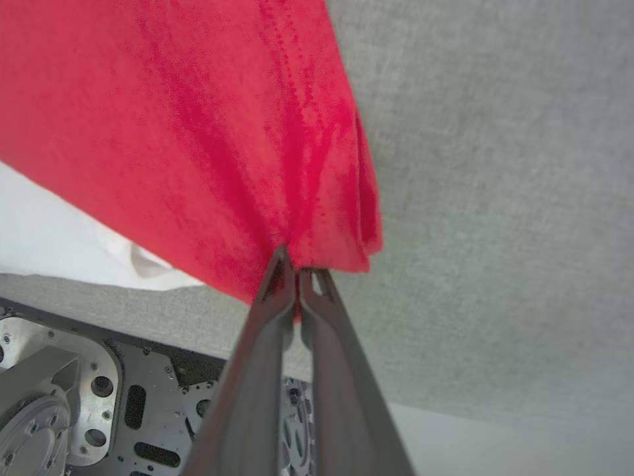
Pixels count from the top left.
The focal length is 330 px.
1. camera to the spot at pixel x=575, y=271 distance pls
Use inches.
Its depth is about 4.6in.
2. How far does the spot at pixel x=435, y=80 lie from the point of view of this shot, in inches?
The spot at pixel x=435, y=80 sits about 4.1in away.
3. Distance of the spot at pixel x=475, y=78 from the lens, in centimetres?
10.5cm, roughly.
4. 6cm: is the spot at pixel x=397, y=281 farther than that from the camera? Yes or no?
yes
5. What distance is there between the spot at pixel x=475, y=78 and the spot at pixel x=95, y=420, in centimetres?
My estimate is 46.1cm.
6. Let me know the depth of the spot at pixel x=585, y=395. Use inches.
It's about 5.2in away.
